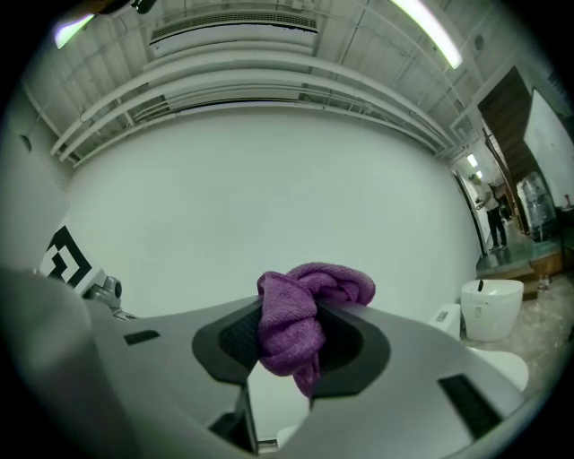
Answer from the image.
I need the depth offset of pixel x=283, y=111 relative to pixel x=269, y=316, please. (in inches)
Approximately 39.0 inches
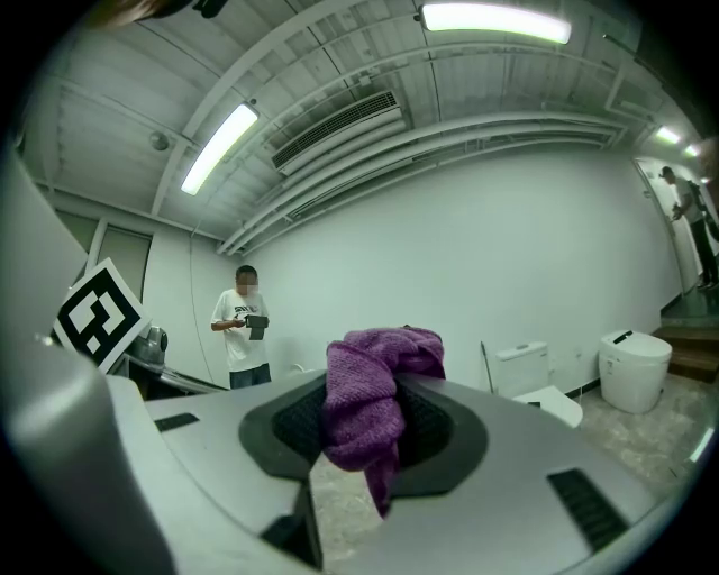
I need the depth offset of pixel x=274, y=364 relative to the purple cloth at x=381, y=358, please. (in inches)
Approximately 80.7 inches
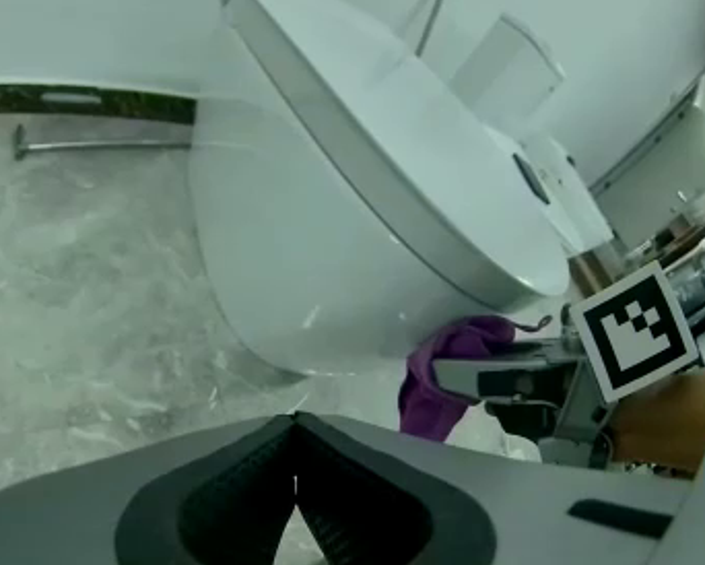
I need the depth offset of the purple cloth at x=427, y=403 relative to the toilet at x=378, y=186, please. (in inches)
Approximately 1.5 inches
